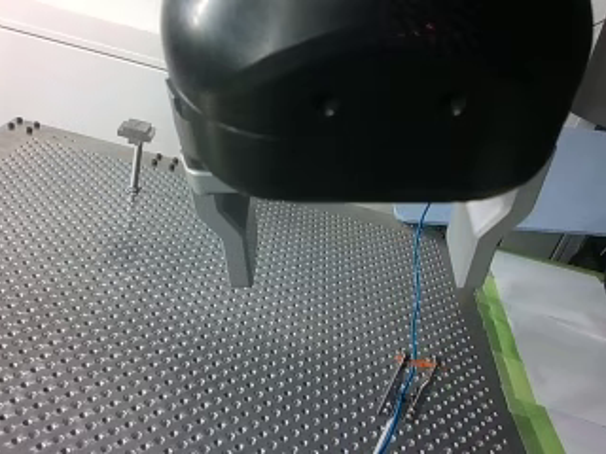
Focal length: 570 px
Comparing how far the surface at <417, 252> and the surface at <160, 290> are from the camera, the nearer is the surface at <160, 290>.
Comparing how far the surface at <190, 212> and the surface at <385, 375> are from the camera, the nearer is the surface at <385, 375>.
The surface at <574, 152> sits 51.8 inches from the camera.
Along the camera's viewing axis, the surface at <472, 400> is 26.0 inches out.
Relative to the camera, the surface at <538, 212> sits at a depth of 42.9 inches.
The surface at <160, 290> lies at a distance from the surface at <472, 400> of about 15.4 inches.
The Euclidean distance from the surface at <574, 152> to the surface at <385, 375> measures 35.8 inches.
